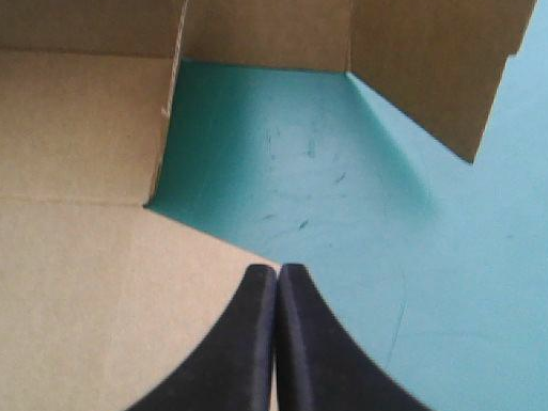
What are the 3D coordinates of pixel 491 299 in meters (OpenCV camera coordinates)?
(0.103, 0.044, 0.258)

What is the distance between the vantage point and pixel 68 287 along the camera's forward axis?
264 millimetres

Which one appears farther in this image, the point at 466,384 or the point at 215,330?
the point at 466,384

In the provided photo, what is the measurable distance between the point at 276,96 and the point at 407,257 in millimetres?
120

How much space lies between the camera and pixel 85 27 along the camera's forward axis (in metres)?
0.302

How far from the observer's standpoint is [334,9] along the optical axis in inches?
11.03

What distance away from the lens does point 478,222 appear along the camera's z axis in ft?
0.892

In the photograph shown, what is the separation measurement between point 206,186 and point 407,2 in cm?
13.9

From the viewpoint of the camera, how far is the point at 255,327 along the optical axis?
0.300 ft

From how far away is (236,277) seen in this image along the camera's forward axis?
266 mm

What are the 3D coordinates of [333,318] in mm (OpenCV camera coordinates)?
(11, 20, 96)

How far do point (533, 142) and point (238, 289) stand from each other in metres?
0.238

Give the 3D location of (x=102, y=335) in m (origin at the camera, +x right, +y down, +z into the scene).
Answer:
(-0.080, 0.061, 0.253)

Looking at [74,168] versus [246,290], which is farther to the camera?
[74,168]

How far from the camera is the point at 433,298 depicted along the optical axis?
0.260m

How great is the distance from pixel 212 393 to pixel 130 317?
0.196 meters

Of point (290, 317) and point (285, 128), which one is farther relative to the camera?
point (285, 128)

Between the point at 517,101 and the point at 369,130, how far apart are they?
0.084m

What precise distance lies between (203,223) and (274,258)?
0.043 meters

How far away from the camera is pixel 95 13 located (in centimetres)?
29.1

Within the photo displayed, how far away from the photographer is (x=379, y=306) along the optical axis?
0.260m
